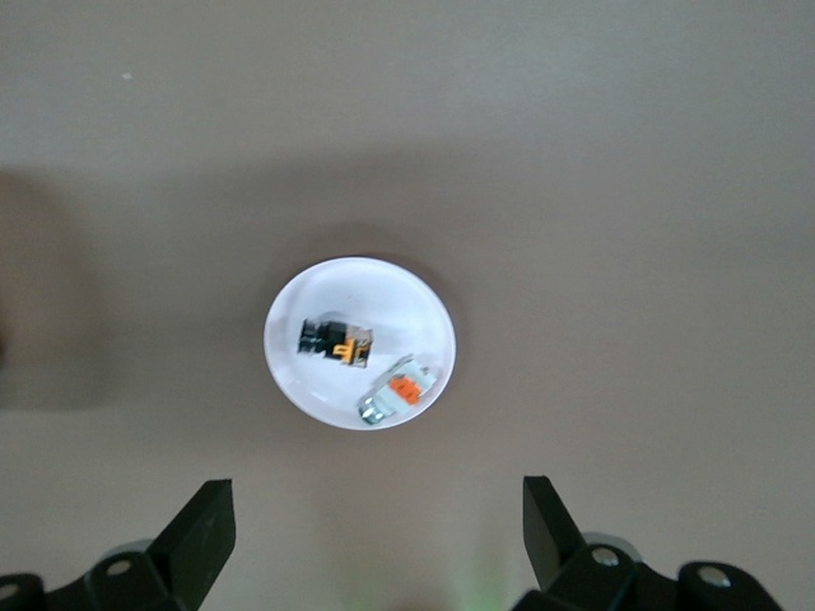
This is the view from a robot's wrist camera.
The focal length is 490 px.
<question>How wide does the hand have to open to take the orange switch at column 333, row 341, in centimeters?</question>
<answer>approximately 3.5 centimeters</answer>
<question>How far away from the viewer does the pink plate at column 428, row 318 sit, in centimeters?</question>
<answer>approximately 48.0 centimeters</answer>
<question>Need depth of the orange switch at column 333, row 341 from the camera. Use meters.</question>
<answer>approximately 0.458 meters</answer>
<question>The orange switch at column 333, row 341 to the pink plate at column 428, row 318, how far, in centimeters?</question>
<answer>approximately 9.4 centimeters</answer>
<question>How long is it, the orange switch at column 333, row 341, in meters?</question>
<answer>approximately 0.066 meters</answer>
